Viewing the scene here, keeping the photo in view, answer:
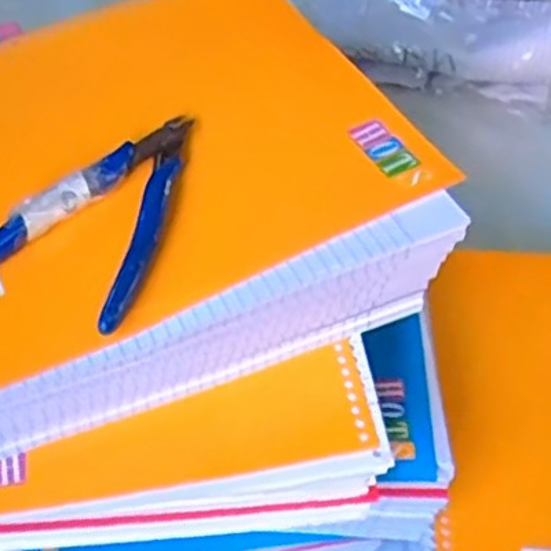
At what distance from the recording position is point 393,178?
363mm

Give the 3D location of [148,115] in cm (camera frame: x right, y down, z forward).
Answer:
(-6.0, -7.6, 38.4)

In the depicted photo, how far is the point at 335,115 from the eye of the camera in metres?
0.385

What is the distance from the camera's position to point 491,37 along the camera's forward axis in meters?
0.690

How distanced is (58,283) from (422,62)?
18.69 inches

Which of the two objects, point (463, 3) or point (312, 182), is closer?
point (312, 182)

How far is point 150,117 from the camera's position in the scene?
38.5 centimetres

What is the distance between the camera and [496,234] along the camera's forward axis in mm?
701

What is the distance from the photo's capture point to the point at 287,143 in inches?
14.93

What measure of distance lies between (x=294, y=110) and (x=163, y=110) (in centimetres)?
6.2

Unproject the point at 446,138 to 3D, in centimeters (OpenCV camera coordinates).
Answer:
(14.8, -11.9, 71.2)

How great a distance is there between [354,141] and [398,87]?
37.8 centimetres

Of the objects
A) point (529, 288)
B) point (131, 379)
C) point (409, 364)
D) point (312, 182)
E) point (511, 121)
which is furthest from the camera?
point (511, 121)

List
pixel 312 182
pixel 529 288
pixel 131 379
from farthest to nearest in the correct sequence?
pixel 529 288 > pixel 312 182 > pixel 131 379

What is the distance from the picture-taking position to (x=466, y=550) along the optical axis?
1.866 ft

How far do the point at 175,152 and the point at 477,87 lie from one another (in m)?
0.421

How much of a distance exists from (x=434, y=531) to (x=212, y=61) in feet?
0.866

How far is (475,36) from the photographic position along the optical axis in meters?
0.700

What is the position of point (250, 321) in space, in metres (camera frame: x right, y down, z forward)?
(-0.010, 0.018, 0.334)

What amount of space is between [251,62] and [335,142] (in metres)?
0.062

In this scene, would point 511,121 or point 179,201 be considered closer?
point 179,201

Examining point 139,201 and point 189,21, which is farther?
point 189,21

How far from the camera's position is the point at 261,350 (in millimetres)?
368
